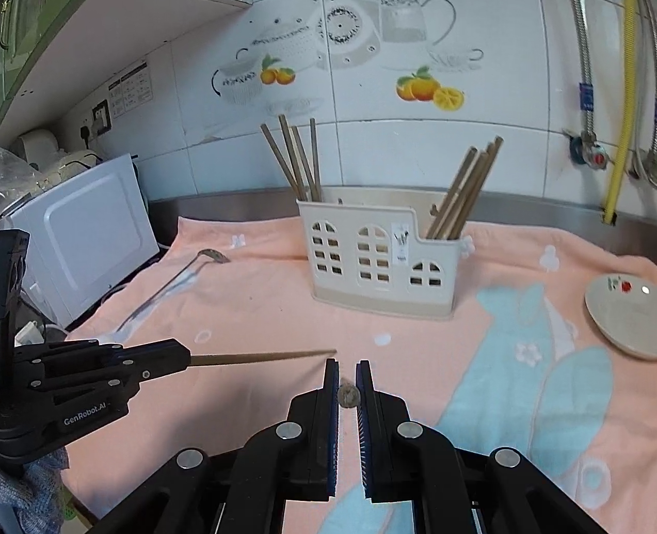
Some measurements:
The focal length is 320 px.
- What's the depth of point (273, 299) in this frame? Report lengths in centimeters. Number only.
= 45.3
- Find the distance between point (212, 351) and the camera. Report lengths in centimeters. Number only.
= 36.9
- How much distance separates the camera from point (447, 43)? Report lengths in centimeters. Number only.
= 34.8
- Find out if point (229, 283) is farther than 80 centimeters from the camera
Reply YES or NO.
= NO.
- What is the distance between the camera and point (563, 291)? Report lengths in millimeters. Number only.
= 373
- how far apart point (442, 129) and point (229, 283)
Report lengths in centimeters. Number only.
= 40.9
